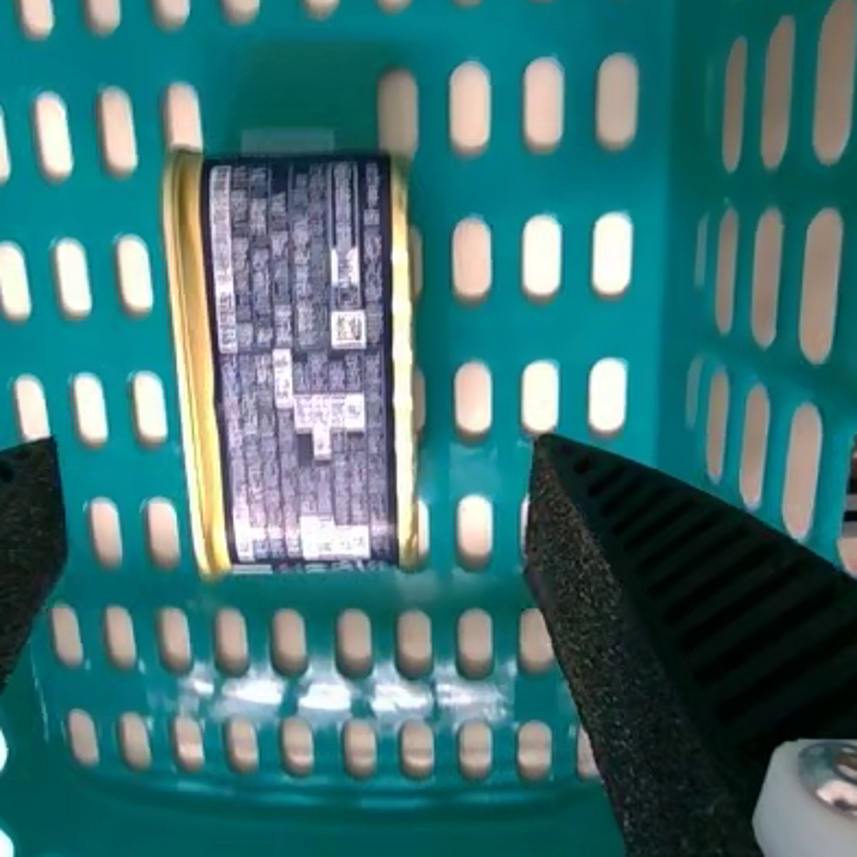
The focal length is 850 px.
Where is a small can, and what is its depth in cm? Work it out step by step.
Position in the image: (284, 245)
Opposite edges: (282, 156), (305, 567)
Size in the image = √((305 - 282)² + (567 - 156)²) = 412 px
Actual size ≈ 9.2 cm
Distance = focal length · actual size / size in the image = 850 · 9.2 / 412 = 19.0 cm
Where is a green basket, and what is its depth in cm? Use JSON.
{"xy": [284, 779], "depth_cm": 28.0}
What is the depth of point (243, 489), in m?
0.20
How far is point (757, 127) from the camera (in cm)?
17.4
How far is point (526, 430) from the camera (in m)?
0.24
